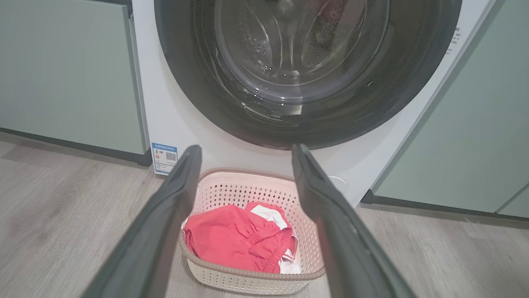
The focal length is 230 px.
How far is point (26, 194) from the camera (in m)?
0.59
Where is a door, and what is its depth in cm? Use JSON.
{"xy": [422, 55], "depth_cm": 38.2}
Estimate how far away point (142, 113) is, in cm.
56.6
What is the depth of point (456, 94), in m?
0.47
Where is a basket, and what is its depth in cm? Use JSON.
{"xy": [254, 280], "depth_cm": 41.1}
